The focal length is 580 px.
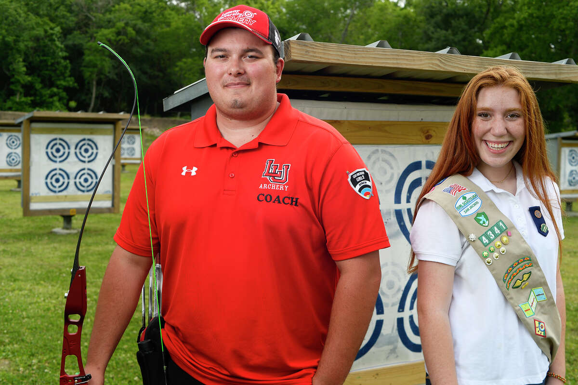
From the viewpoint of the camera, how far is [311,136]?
211cm

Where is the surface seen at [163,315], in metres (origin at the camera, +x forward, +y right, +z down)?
(2.39, -0.51, 0.50)

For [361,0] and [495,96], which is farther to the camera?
[361,0]

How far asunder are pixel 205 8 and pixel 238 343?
5608 cm

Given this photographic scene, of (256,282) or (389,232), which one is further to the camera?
(389,232)

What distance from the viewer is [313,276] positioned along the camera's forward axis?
210cm

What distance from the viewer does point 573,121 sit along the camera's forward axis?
116 ft

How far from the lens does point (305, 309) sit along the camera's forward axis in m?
2.10

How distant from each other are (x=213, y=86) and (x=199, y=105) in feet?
6.49

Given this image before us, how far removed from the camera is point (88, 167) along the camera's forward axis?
1131 cm

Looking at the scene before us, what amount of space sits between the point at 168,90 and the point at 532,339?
57608 mm

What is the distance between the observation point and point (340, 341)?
2.05 metres

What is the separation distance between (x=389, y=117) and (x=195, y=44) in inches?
2143

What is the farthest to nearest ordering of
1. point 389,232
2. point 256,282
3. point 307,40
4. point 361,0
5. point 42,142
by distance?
point 361,0
point 42,142
point 389,232
point 307,40
point 256,282

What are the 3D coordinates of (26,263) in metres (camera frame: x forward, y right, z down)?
(8.98, -4.05, 1.10)

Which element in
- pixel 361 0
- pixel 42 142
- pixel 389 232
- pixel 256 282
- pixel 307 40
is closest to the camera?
pixel 256 282

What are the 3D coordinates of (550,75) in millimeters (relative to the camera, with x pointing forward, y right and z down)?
(3650, 1639, -733)

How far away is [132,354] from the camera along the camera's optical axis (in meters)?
5.43

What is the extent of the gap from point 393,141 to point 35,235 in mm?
9610

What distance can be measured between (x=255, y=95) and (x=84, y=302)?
1045 mm

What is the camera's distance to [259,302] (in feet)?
6.75

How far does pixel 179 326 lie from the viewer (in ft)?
7.30
